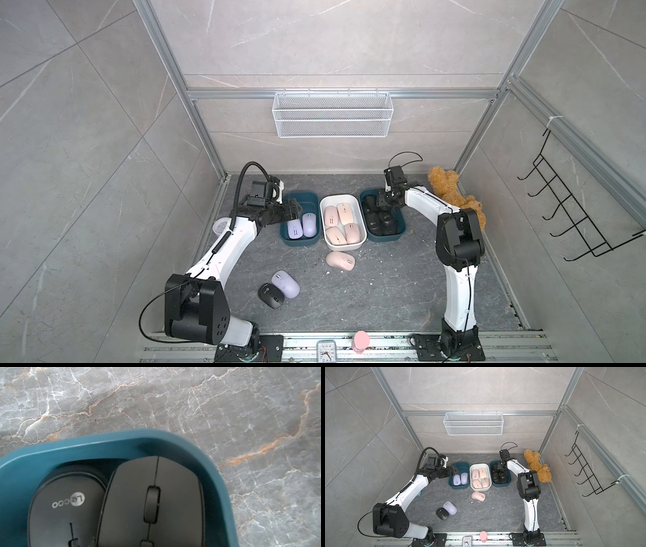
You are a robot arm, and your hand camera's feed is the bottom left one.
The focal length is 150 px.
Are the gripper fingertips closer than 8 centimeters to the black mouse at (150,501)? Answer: Yes.
